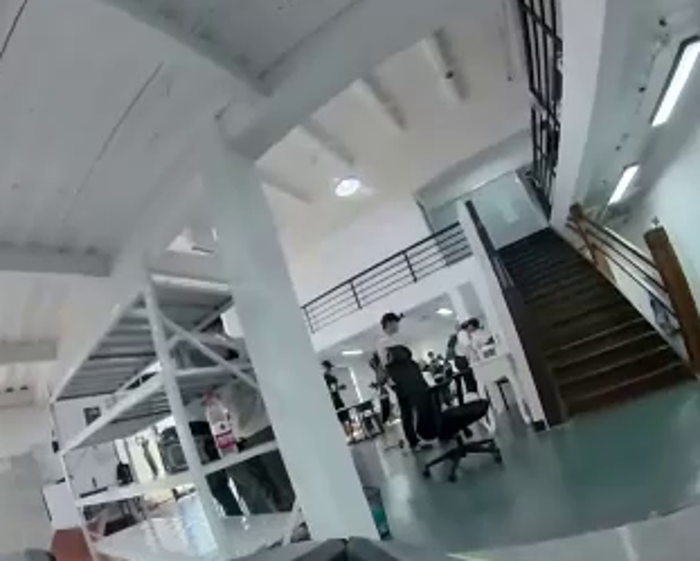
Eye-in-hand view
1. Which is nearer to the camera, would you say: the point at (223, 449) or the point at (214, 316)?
point at (223, 449)
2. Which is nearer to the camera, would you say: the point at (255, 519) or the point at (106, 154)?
point at (255, 519)
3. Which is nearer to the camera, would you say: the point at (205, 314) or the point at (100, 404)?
point at (205, 314)
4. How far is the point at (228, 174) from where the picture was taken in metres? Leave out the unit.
1.94
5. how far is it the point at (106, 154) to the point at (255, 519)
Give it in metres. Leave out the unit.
2.43
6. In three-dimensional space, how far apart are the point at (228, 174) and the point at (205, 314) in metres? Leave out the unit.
0.85
